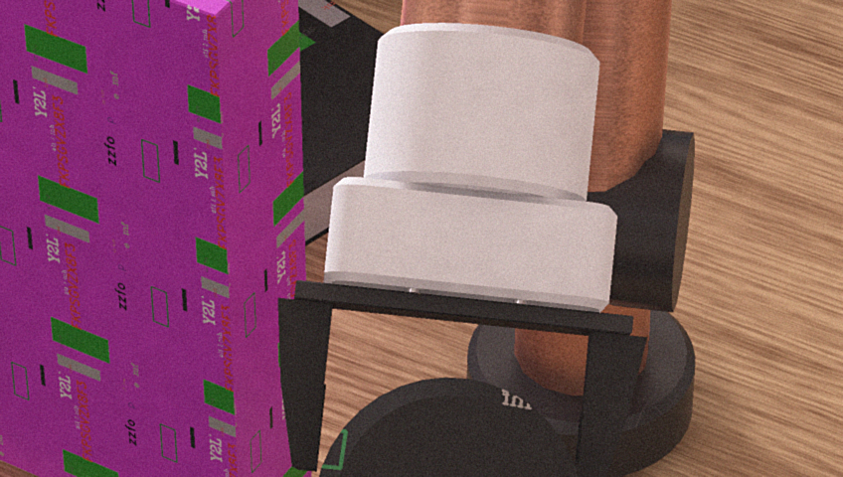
How far is the surface at column 671, row 220 from me, looking through this camera?
Options: 214 centimetres | 103 centimetres | 149 centimetres
149 centimetres
How long would a straight line from the surface at column 527, row 338 to the surface at column 671, row 220 be?
Options: 14 centimetres | 10 centimetres
10 centimetres
depth from camera for the surface at column 73, row 255
Options: 268 centimetres | 147 centimetres | 80 centimetres
147 centimetres
At what distance from the camera does the surface at column 656, row 420 appear?
Options: 233 centimetres | 155 centimetres
155 centimetres
distance from camera to the surface at column 527, row 338?
Options: 80 centimetres | 155 centimetres | 41 centimetres | 21 centimetres
155 centimetres
